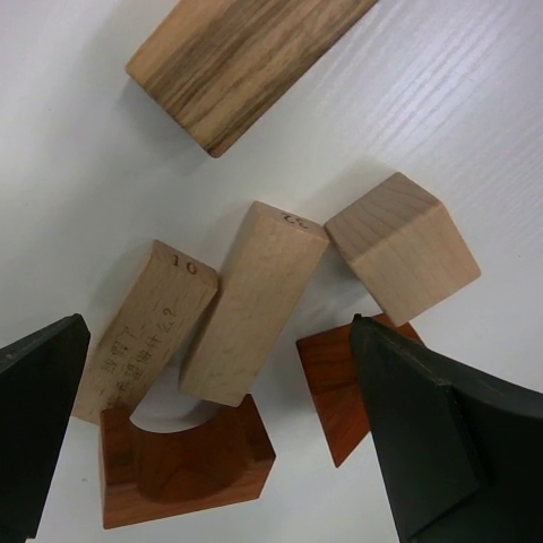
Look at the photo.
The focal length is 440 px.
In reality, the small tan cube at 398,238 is 2.9 cm wide.
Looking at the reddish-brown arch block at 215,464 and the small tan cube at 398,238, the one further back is the reddish-brown arch block.
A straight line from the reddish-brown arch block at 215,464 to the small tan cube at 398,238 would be 10.4 cm long.
